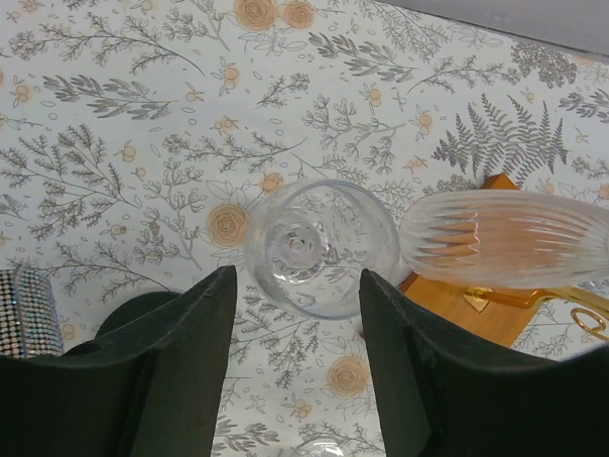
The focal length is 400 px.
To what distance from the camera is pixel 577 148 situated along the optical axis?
0.42 metres

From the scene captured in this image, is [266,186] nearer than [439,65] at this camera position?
Yes

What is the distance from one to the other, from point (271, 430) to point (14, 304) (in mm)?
280

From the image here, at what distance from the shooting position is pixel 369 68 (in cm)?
38.6

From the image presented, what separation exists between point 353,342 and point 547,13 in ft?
1.25

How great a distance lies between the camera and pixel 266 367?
36.3cm

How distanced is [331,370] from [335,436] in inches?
2.48

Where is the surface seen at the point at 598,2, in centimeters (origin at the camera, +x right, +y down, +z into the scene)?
(28.0, -21.5, 37.7)

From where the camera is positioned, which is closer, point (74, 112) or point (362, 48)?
point (74, 112)

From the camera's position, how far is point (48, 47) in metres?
0.34

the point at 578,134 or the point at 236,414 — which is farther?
the point at 578,134

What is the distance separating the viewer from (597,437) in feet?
0.11

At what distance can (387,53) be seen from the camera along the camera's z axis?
1.278ft

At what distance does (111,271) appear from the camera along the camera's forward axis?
0.34m

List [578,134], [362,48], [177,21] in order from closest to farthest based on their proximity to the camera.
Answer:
[177,21] < [362,48] < [578,134]

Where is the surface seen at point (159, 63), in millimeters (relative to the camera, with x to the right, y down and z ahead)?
(-130, -148, 352)

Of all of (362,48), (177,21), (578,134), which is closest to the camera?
(177,21)

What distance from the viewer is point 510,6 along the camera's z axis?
39.4 centimetres

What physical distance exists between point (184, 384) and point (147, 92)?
13.02 inches

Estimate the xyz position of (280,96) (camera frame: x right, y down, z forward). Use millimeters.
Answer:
(-22, -123, 370)

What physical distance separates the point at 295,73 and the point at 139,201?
0.19 meters

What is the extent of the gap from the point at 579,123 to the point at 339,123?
0.27 meters

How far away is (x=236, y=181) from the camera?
361 millimetres
